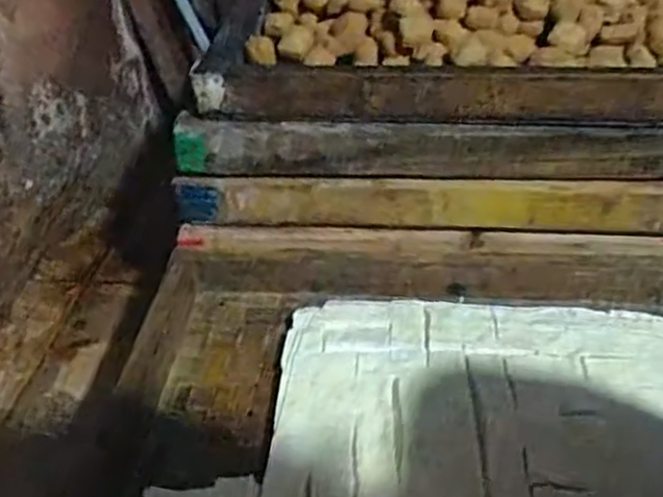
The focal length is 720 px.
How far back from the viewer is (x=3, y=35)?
3.427 ft

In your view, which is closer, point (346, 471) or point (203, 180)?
point (346, 471)

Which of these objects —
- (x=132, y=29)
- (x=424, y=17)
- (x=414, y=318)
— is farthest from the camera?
(x=132, y=29)

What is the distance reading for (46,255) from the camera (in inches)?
41.62

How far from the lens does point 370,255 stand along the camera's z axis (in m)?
0.787

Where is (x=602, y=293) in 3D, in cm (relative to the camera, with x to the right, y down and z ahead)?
(29.1, 4.8, 76.5)

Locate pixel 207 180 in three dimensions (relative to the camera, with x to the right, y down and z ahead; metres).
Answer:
(-0.134, -0.074, 0.791)

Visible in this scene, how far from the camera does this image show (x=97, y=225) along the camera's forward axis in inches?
45.94

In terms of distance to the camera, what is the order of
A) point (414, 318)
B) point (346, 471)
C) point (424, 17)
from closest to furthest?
point (346, 471) → point (414, 318) → point (424, 17)

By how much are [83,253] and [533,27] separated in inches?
28.43

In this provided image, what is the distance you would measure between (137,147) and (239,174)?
699 millimetres

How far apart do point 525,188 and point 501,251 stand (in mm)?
74

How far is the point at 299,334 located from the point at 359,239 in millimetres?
139

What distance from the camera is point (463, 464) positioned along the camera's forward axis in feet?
1.946

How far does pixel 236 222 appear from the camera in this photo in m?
0.817

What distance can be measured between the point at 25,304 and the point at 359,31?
22.88 inches

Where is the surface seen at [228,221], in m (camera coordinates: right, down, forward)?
(-0.115, -0.031, 0.816)

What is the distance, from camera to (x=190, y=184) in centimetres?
79.2

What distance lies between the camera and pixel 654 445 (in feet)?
1.975

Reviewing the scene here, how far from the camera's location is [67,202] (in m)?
1.143

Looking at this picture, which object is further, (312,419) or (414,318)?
(414,318)

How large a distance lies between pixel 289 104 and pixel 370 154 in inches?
3.96

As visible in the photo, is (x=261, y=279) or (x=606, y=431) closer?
(x=606, y=431)
